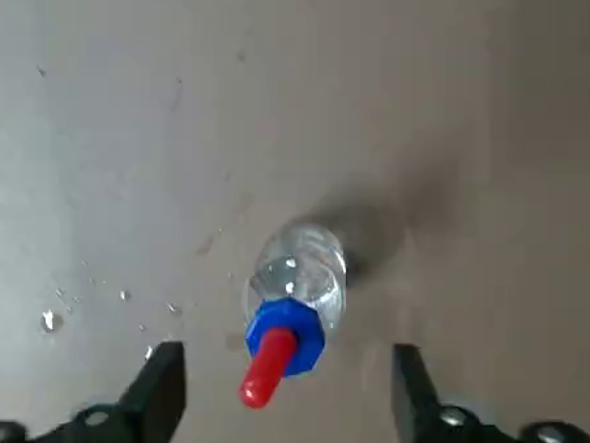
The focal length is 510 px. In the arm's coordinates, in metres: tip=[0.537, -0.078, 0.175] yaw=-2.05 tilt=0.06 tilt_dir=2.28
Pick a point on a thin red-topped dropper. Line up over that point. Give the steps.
Thin red-topped dropper: pixel (278, 345)
Spot straight below the gripper: (311, 234)
Error right in the image: about -0.010 m
Error up in the image: about -0.022 m
Image right, in the arm's axes = (cos(yaw), sin(yaw)) = (cos(-2.05), sin(-2.05)) = (-0.461, -0.887)
Image up, in the arm's axes = (-sin(yaw), cos(yaw)) = (0.887, -0.461)
Move = error right * image right + error up * image up = -0.010 * (-0.461, -0.887) + (-0.022) * (0.887, -0.461) = (-0.015, 0.019) m
Target = tip + move = (0.537, -0.078) + (-0.015, 0.019) = (0.522, -0.059) m
Distance to move = sqrt((-0.015)^2 + 0.019^2) = 0.024 m
Lined up already (within 0.02 m)? 0.024 >= 0.02, so no
